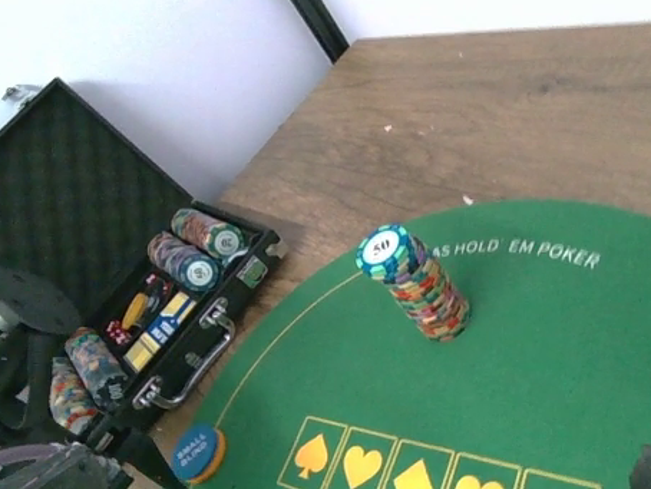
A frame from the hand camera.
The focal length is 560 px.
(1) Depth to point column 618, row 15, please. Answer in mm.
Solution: About 532 millimetres
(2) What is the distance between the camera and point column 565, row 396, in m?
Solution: About 0.333 metres
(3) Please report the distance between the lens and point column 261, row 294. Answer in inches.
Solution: About 22.9 inches
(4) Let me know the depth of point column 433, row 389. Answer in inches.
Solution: About 15.4 inches
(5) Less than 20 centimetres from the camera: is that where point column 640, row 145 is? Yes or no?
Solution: No
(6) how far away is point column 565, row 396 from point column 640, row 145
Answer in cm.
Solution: About 21.9 centimetres
